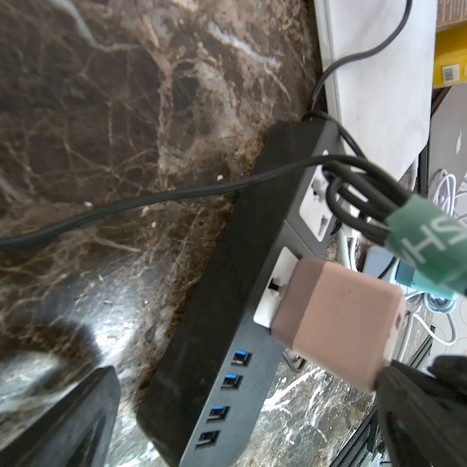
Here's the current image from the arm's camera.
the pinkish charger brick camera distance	0.11 m
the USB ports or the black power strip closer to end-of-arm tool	the USB ports
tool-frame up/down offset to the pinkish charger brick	up 0.01 m
